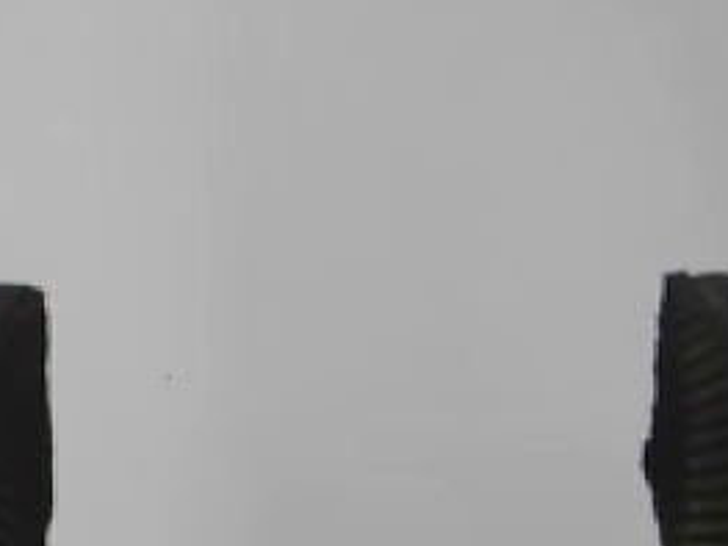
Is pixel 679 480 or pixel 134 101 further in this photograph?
pixel 134 101

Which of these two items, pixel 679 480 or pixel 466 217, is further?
pixel 466 217

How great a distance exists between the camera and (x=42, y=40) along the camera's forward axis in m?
0.447

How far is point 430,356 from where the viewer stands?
39.9 centimetres

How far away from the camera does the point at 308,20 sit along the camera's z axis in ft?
1.508

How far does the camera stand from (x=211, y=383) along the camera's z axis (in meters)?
0.392

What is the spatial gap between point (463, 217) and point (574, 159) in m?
0.042

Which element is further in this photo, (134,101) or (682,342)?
(134,101)

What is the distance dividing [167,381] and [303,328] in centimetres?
4.2

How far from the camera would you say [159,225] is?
41.6cm

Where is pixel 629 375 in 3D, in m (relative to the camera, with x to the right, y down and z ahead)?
(0.077, 0.029, 0.399)

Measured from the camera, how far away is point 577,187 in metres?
0.429

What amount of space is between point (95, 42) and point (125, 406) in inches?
5.12

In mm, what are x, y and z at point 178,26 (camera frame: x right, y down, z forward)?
(-63, -83, 455)

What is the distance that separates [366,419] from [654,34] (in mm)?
171

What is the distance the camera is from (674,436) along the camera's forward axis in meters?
0.118

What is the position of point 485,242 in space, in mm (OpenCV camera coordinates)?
(37, -9, 419)

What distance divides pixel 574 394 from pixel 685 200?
0.249 feet

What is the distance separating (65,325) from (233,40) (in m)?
0.116

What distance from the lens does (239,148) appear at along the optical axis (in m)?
0.432

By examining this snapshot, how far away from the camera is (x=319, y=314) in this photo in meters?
0.404
